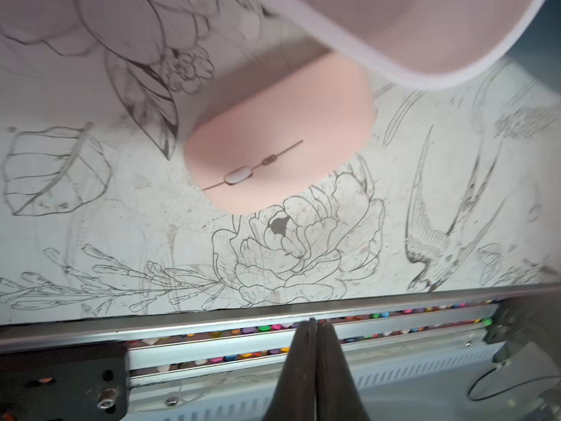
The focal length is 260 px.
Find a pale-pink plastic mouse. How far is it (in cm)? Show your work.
Location: (271, 146)
Opposite edges: (200, 187), (370, 90)
Span in pixels = √((370 - 200)² + (187 - 90)²) = 196 px
True span ≈ 10.8 cm
Distance from the camera = focal length × true span / span in pixels = 260 × 10.8 / 196 = 14.3 cm
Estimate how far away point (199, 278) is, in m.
0.183
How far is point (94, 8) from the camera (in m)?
0.111
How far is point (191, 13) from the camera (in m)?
0.122
